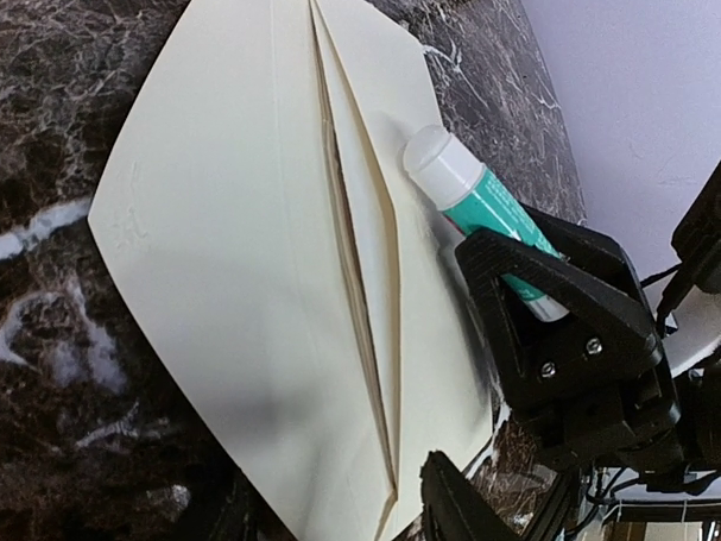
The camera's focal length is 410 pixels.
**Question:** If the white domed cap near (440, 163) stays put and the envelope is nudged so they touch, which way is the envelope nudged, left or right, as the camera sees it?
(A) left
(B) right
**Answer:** B

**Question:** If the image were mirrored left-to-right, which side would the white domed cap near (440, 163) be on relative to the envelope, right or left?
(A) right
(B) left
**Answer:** B

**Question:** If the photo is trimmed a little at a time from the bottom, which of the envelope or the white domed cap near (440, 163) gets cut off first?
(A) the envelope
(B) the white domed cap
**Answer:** A

